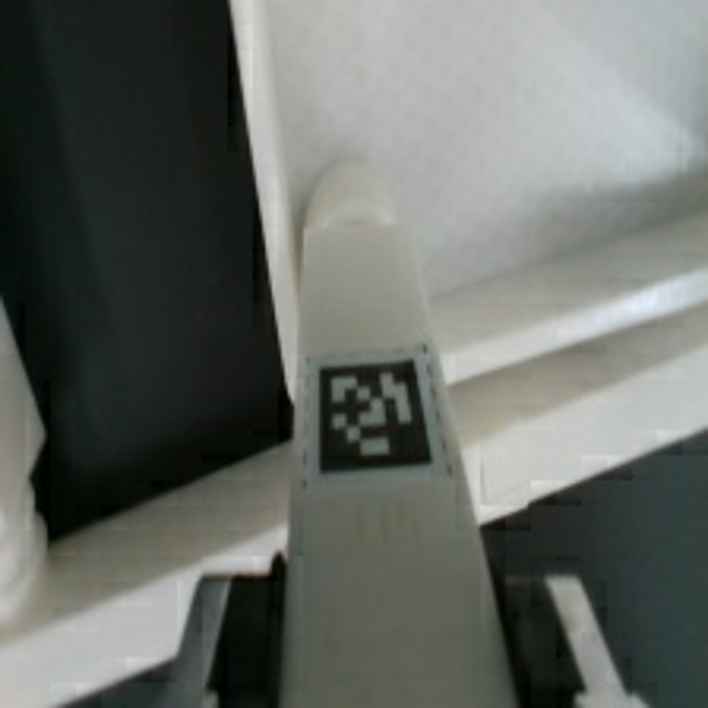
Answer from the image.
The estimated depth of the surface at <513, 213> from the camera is 184 millimetres.
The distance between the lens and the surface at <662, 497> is 228 millimetres.
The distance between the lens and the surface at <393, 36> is 163 millimetres.
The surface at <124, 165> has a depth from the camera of 167 millimetres.
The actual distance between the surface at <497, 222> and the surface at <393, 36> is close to 55 millimetres.
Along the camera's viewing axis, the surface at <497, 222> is 184 millimetres out.
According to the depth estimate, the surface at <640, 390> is 176 millimetres from the camera.
